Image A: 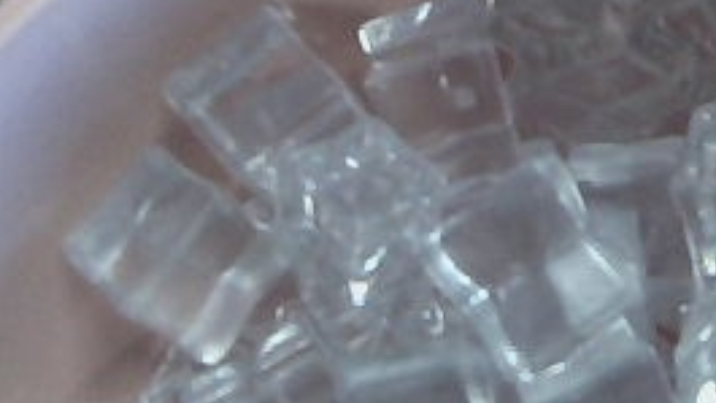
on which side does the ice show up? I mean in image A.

left

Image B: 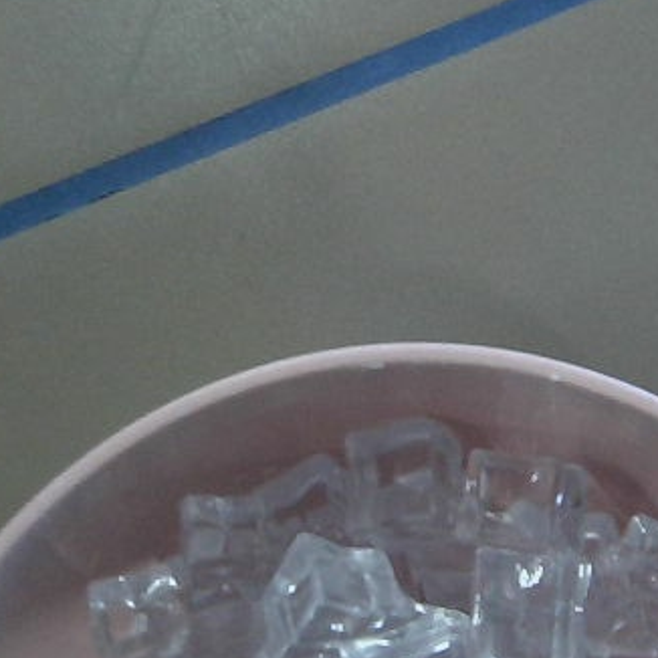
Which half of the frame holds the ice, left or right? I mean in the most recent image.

right

